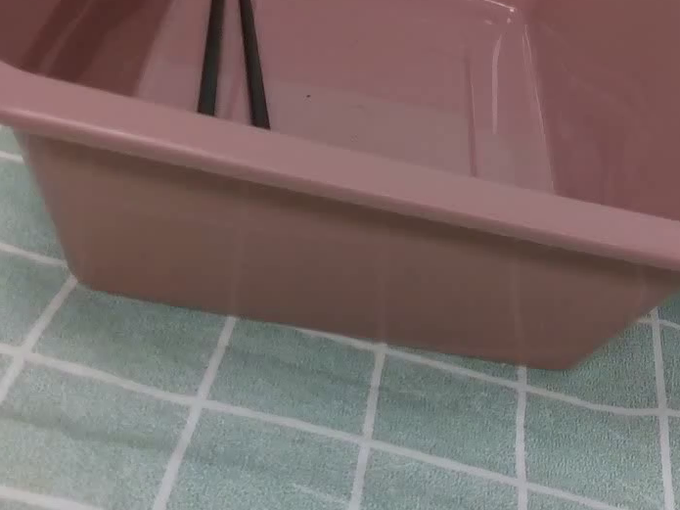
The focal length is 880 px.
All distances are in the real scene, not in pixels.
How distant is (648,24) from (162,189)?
0.20 metres

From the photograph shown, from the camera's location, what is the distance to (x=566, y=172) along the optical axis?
353 mm

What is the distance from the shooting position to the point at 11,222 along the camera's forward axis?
281 millimetres

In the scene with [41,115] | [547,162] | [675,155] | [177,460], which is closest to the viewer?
[41,115]

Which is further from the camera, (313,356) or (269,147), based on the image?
(313,356)

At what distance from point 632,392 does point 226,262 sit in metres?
0.14

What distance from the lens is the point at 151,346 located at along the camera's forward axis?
25.9cm

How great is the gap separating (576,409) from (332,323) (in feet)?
0.27

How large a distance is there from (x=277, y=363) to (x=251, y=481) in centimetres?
4.1

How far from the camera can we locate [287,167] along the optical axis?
19.5cm

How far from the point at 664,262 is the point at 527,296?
0.151 feet

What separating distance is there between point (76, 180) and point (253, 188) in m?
0.04

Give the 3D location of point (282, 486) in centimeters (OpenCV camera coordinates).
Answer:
(-1.5, 6.2, 23.4)

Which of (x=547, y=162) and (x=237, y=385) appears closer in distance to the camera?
(x=237, y=385)

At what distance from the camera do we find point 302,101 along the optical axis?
0.36 m

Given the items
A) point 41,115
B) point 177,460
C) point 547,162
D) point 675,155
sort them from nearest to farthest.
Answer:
point 41,115, point 177,460, point 675,155, point 547,162

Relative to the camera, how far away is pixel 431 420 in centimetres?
26.0

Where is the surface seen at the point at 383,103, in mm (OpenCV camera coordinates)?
(18, -64, 375)

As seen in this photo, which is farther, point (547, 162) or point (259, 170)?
point (547, 162)

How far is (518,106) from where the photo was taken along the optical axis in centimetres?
39.6

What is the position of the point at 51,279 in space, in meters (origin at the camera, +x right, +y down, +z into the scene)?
(-0.084, 0.007, 0.269)

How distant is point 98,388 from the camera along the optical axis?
245 mm

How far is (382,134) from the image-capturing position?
35.9cm
